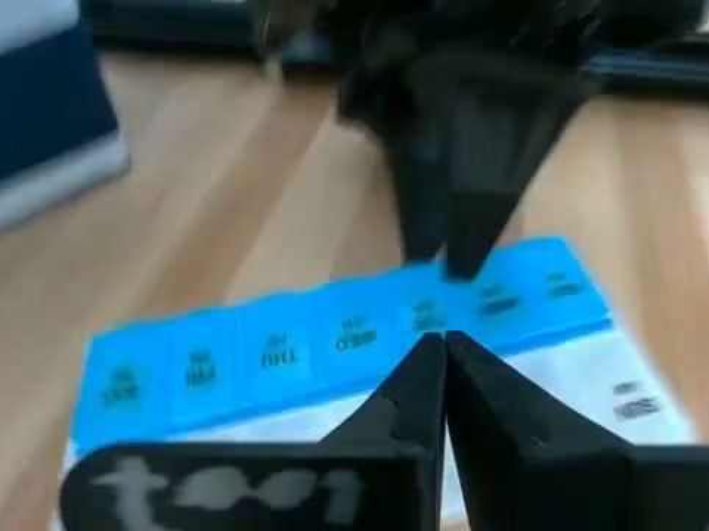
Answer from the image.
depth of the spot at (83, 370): 221 millimetres
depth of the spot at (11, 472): 199 millimetres
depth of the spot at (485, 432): 69 millimetres
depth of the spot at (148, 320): 241 millimetres
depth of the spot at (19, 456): 203 millimetres
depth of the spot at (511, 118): 158 millimetres
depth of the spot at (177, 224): 286 millimetres
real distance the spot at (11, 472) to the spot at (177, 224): 140 millimetres
